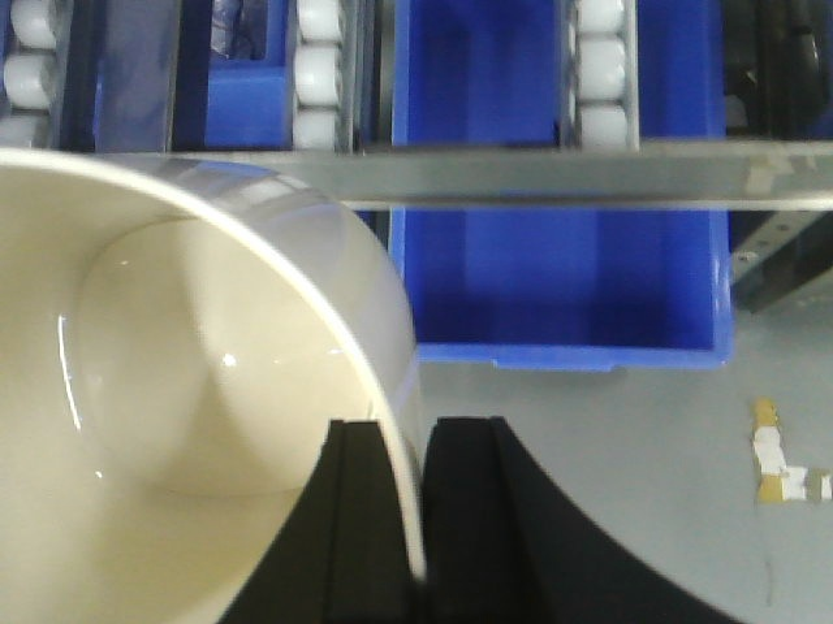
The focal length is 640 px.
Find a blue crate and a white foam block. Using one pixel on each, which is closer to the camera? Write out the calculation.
Blue crate: at (551, 289), depth ≈ 91.1 cm
White foam block: at (316, 64), depth ≈ 34.0 cm
Comparison: 34.0 < 91.1
Closer: white foam block
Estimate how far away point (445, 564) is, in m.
0.08
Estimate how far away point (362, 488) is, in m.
0.09
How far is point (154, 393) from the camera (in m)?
0.18
